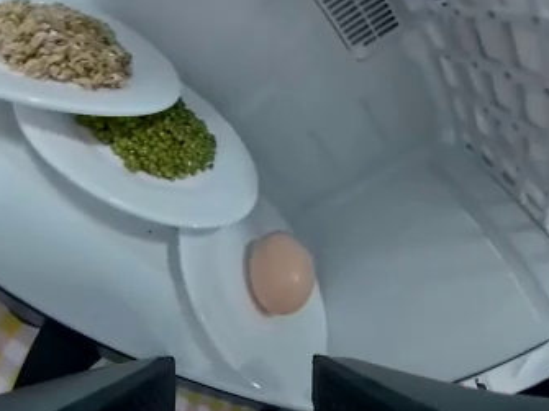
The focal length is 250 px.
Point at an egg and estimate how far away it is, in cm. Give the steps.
Pixel: (281, 272)
Edge pixels: (281, 231), (281, 315)
Span in the image = 315 - 231 = 84 px
True span: about 5.3 cm
Distance from the camera = focal length * true span / span in the image = 250 * 5.3 / 84 = 15.8 cm
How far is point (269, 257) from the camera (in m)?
0.150
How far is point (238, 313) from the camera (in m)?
0.134
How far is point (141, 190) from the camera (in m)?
0.103
